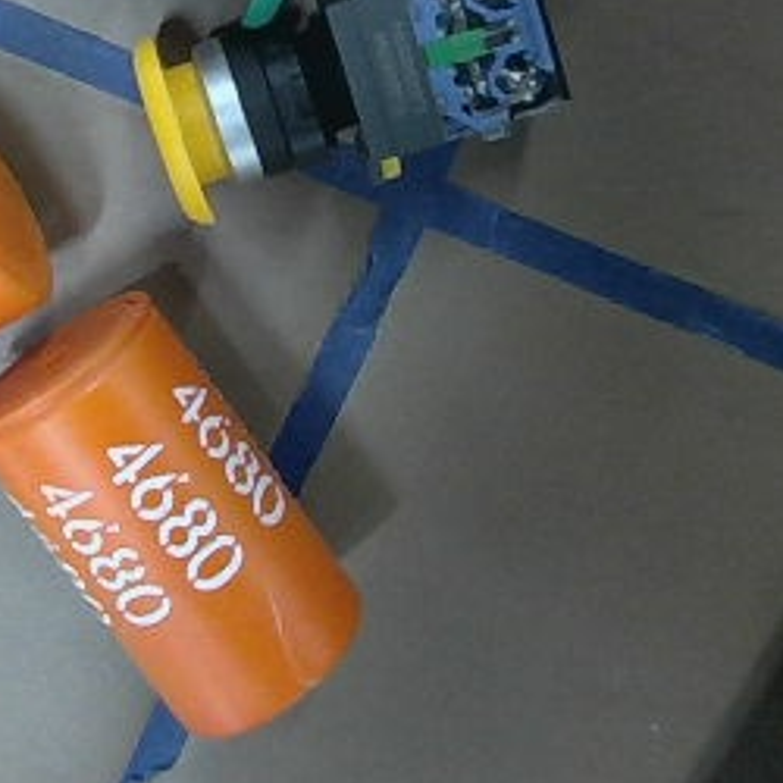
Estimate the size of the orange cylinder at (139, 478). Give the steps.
Actual size ≈ 8.6 cm
Edge pixels: (43, 346), (300, 697)
Apparent size = √((300 − 43)² + (697 − 346)²) = 435 px
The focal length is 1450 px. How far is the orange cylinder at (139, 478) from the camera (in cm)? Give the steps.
Depth = focal length × actual size ÷ apparent size = 1450 × 8.6 ÷ 435 = 28.7 cm
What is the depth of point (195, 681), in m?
0.286
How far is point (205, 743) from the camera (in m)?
0.339
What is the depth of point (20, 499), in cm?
28.6
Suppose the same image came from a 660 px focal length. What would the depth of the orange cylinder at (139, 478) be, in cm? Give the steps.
Depth = focal length × actual size ÷ apparent size = 660 × 8.6 ÷ 435 = 13.0 cm
